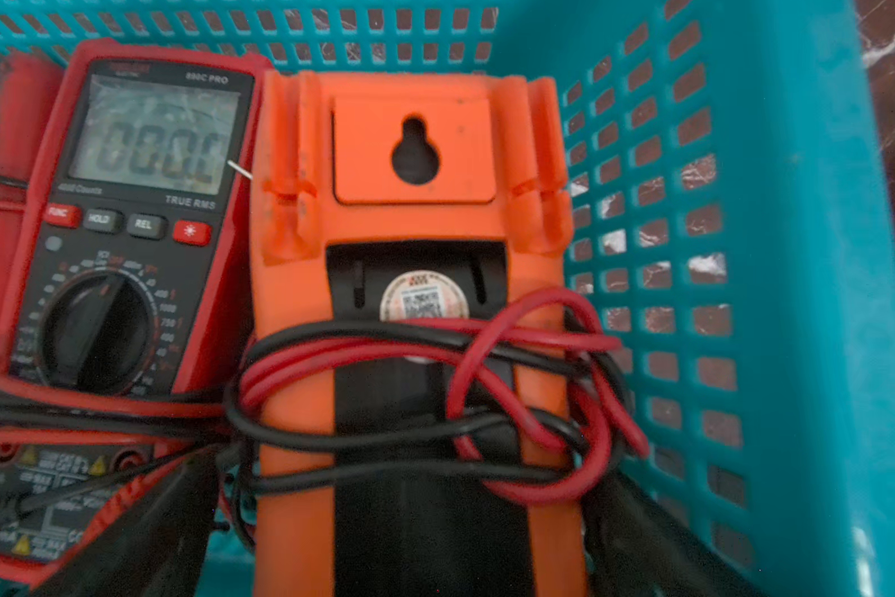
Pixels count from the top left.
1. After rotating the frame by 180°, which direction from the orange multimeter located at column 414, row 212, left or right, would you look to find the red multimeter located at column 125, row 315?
right
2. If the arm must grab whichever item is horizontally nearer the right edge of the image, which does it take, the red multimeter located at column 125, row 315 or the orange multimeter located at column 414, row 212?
the orange multimeter
